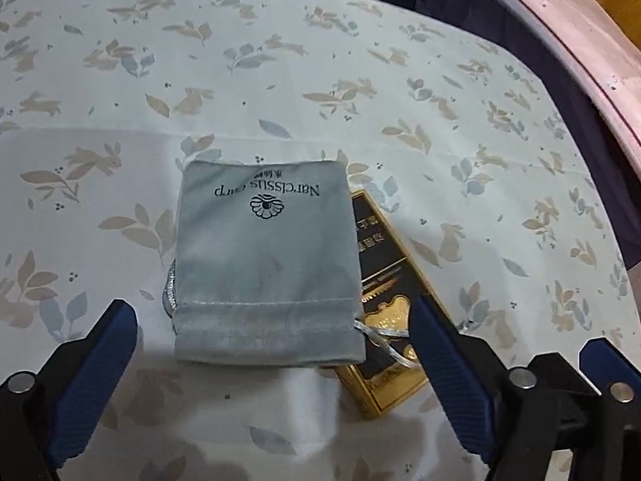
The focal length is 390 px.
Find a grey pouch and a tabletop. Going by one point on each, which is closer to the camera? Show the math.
Grey pouch: at (269, 266), depth ≈ 14.9 cm
Tabletop: at (28, 136), depth ≈ 17.9 cm
Depths: 14.9 < 17.9
Answer: grey pouch
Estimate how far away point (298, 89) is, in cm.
23.3
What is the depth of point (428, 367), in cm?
9.4
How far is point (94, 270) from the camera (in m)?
0.15
